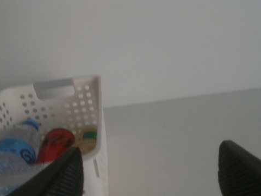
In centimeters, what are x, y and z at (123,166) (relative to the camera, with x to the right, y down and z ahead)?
(-1.2, 12.7, 46.0)

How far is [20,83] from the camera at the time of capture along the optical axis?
608mm

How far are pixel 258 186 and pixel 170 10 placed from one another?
1.672 feet

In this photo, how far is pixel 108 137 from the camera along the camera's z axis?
1.823 feet

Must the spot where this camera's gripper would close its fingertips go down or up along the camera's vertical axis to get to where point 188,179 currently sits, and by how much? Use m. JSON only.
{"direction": "down", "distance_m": 0.104}

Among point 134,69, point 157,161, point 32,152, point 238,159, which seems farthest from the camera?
point 134,69

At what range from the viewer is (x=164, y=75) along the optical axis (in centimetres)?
61.0

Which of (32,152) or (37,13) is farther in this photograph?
(37,13)

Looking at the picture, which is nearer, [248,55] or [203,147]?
[203,147]

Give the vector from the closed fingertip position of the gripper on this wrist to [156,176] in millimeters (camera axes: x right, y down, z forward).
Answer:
(35, 104, 305)

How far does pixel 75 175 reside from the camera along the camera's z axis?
0.109 metres

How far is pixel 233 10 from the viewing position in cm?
53.9

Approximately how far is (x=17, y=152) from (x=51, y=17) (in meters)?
0.298

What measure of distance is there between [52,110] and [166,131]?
245mm

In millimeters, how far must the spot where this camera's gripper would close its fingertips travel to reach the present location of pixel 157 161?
353

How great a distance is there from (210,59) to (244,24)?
10.6cm

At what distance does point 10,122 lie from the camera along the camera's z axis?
0.469m

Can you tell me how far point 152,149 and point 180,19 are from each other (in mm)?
293

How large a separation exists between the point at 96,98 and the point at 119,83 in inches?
5.51

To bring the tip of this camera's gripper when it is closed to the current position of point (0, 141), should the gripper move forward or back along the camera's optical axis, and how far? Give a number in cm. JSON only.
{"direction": "forward", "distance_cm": 27.6}

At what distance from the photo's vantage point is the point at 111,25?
0.548 metres

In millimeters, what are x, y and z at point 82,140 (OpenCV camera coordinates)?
(-86, 76, 448)

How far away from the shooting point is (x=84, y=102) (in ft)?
1.628

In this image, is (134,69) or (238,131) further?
(134,69)

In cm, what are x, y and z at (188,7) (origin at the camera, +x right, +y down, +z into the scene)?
(12.8, -19.8, 53.6)

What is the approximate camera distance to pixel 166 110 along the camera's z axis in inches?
24.97

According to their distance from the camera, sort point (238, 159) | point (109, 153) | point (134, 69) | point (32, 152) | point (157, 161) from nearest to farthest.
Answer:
point (238, 159), point (32, 152), point (157, 161), point (109, 153), point (134, 69)
